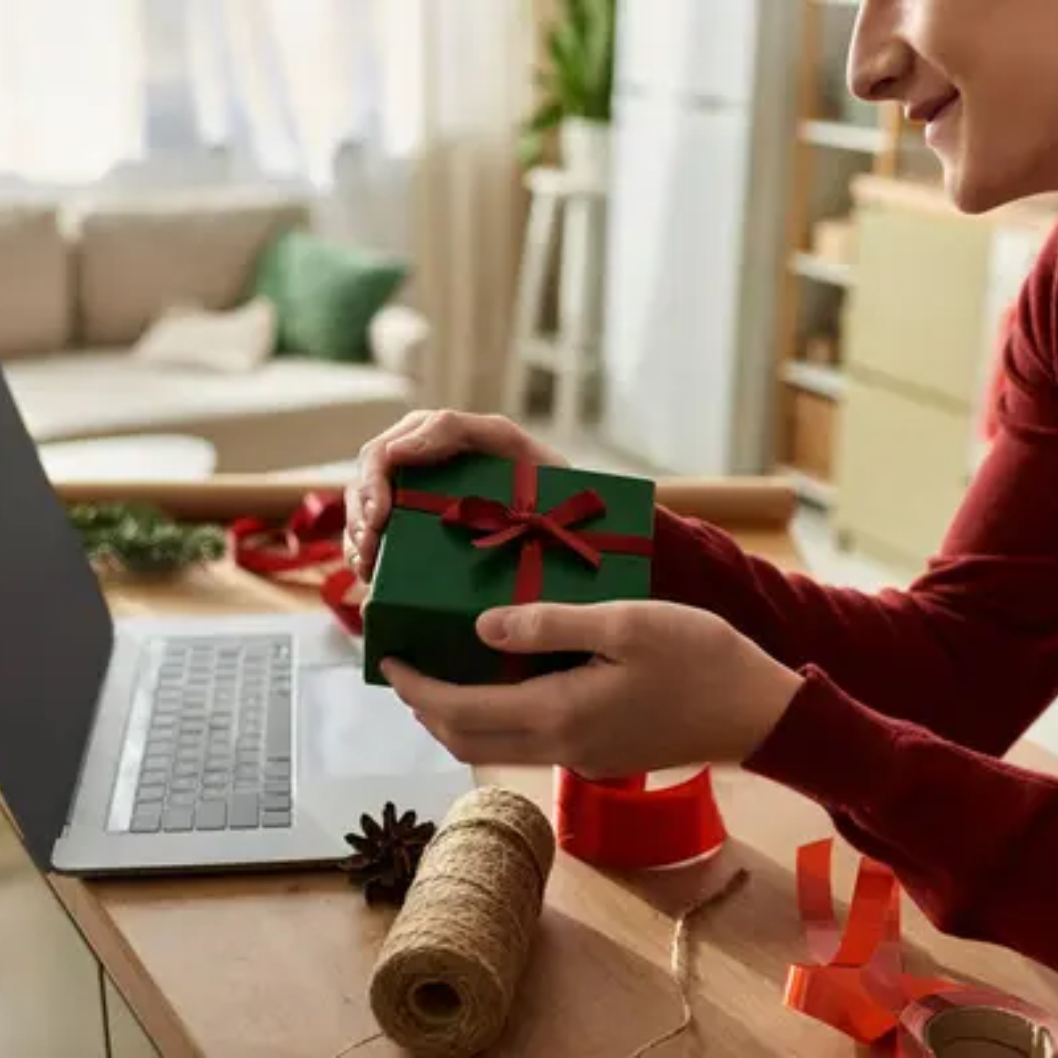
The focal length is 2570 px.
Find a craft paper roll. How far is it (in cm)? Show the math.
Pixel: (289, 495)
Edge pixels: (62, 495), (792, 501)
Span in pixels = sqrt((792 - 62)^2 + (501 - 495)^2) = 730 px
Real span: about 53.4 cm
Depth = focal length * real span / span in pixels = 2570 * 53.4 / 730 = 188.0 cm
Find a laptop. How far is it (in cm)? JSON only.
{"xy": [125, 683], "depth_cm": 155.6}
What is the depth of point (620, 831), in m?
1.375
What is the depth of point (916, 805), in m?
1.227
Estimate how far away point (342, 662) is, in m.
1.598
